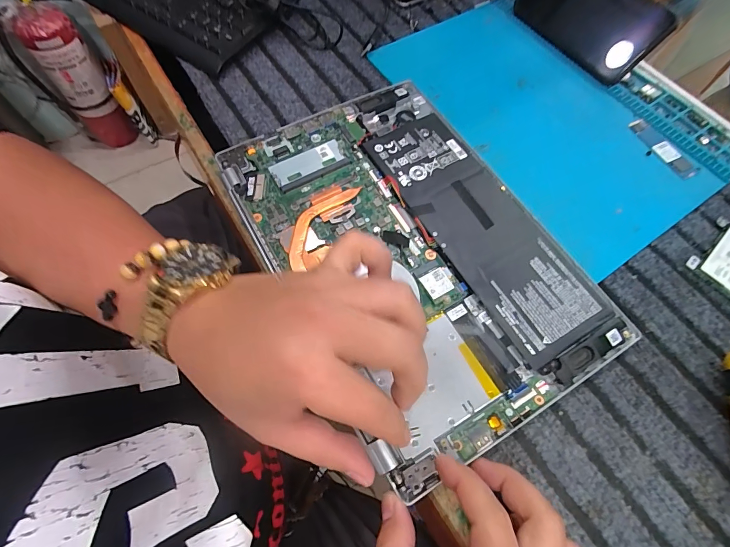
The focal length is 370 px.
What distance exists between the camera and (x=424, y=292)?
29.6 cm

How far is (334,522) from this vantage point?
0.413 meters

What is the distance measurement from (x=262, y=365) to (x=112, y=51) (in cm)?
153.1

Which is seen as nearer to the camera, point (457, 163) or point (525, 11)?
point (457, 163)

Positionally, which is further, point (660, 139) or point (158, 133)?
point (158, 133)

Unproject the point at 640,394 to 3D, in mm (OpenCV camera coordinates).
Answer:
(207, 91, 279)

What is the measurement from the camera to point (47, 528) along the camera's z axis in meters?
0.198

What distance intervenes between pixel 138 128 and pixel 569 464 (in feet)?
5.213

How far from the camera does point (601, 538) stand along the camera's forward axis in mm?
241

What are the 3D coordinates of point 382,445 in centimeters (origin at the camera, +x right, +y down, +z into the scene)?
(1.2, 11.5, 24.9)

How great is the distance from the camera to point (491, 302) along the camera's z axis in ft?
0.956

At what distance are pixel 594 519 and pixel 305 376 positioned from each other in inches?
8.79

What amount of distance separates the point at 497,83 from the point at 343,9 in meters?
0.227

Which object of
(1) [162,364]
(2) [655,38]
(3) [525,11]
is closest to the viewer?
(1) [162,364]

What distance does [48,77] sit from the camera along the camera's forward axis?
1.183 metres

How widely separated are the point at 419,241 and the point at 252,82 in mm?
273

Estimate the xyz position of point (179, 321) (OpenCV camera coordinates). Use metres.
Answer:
(-0.104, 0.027, 0.209)

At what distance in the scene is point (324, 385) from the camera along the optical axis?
0.582 feet

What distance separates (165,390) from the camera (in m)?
0.312

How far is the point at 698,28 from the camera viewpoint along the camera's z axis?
3.091 ft

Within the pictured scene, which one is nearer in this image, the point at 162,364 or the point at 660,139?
the point at 162,364

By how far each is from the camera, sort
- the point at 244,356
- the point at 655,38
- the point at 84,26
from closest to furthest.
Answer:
the point at 244,356 → the point at 655,38 → the point at 84,26

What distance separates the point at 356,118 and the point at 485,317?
230mm
